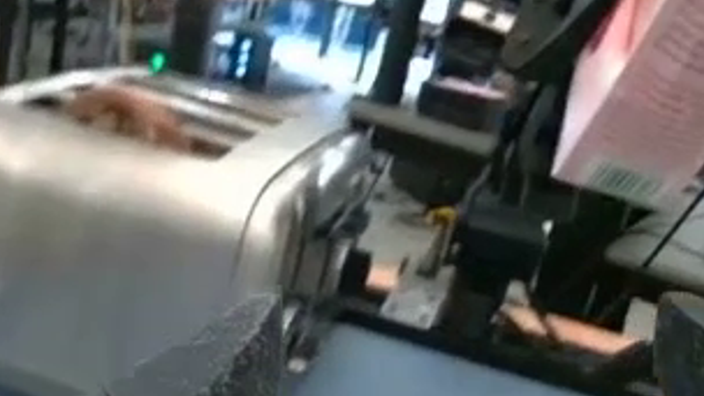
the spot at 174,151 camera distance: 47.3cm
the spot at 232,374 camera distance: 8.2cm
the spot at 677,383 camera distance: 9.5cm
